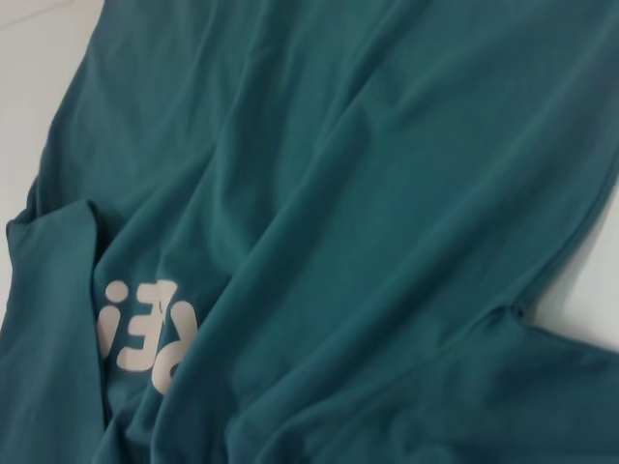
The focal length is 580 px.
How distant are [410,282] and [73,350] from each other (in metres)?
0.24

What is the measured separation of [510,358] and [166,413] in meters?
0.17

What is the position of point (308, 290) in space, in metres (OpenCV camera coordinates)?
(-0.004, 0.027, 0.283)

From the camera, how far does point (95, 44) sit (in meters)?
0.52

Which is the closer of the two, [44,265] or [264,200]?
[264,200]

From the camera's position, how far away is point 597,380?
0.676 ft

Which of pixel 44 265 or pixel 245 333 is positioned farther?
pixel 44 265

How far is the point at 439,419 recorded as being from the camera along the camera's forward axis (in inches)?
8.96

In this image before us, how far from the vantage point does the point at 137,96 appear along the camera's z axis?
456 mm

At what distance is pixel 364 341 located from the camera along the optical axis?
0.24m

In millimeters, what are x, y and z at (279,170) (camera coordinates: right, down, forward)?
(-21, -37, 332)

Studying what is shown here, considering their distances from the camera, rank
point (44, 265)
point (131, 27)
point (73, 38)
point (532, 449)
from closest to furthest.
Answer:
point (532, 449) → point (44, 265) → point (131, 27) → point (73, 38)

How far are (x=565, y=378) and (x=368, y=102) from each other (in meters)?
0.17

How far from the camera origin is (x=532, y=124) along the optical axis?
25.0cm

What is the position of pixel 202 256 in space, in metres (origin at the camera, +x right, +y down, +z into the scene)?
(-0.065, 0.013, 0.337)

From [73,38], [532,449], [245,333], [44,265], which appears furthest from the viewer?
[73,38]

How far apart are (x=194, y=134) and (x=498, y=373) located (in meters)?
0.26

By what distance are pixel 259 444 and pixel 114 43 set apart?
0.39m

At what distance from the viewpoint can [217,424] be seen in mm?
292

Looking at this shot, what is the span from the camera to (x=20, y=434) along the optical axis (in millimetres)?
378

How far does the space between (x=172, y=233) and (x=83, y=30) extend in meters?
0.32

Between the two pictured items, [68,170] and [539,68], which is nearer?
[539,68]

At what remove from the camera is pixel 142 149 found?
426mm
